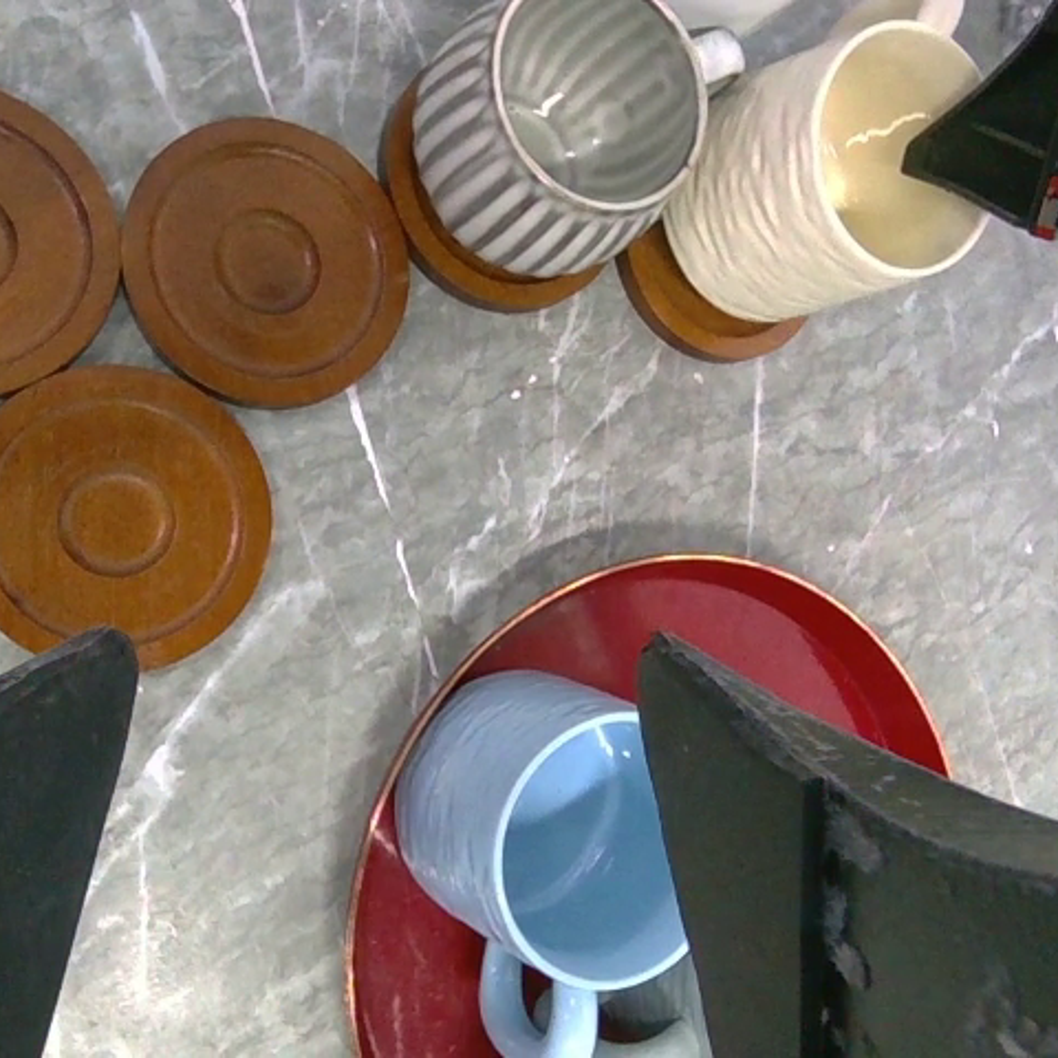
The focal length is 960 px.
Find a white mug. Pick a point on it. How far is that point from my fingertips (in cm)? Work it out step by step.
Where the fingertips would meet: at (379, 647), depth: about 14.9 cm
White mug: at (807, 230), depth: about 33.6 cm
Ahead = object depth - fingertip depth = 33.6 - 14.9 = 18.7 cm
Right of the fingertips: about 14.4 cm
Down from the fingertips: about -12.6 cm
Total distance = sqrt(ahead^2 + right^2 + down^2) = sqrt(18.7^2 + 14.4^2 + (-12.6)^2) = 26.8 cm
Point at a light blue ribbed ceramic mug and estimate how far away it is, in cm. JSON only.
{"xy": [560, 865], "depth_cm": 37.3}
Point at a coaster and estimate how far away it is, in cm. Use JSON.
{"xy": [113, 497], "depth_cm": 33.9}
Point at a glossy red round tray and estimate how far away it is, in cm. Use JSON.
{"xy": [774, 629], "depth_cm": 43.9}
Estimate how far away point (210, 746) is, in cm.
35.4
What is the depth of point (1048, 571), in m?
0.508
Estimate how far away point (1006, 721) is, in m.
0.494
